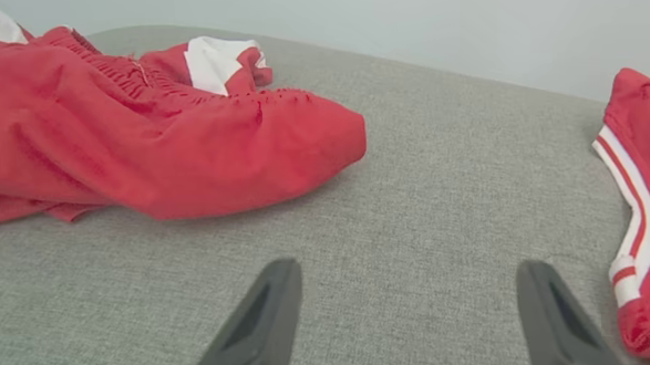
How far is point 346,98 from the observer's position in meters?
0.365

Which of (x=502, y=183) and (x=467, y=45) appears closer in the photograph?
(x=502, y=183)

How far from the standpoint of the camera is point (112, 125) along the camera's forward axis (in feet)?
0.768

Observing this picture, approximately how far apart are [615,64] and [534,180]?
0.386m

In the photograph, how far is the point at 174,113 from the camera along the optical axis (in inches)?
10.59

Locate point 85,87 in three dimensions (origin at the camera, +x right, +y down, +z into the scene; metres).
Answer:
(-0.099, -0.039, 0.242)

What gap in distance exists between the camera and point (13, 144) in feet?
0.753

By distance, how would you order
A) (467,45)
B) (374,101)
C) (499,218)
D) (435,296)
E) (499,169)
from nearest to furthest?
(435,296) → (499,218) → (499,169) → (374,101) → (467,45)

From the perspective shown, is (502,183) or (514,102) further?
(514,102)

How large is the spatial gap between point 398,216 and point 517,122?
149 millimetres

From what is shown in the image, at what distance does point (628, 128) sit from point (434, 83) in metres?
0.147

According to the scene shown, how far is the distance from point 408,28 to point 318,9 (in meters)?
0.103

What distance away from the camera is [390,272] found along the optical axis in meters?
0.225

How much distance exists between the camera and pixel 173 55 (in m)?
0.336

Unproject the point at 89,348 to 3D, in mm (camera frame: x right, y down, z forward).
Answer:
(-85, 60, 195)

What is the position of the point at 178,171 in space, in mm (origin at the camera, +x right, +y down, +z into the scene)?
(-58, -4, 227)

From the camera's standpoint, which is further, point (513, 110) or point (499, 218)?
point (513, 110)

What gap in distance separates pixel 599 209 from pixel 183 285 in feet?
0.690

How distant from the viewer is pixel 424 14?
0.610 m

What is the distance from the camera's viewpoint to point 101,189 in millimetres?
229

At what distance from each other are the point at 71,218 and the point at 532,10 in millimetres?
514

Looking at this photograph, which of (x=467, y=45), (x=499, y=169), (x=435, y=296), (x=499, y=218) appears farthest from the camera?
(x=467, y=45)

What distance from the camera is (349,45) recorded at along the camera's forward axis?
646mm
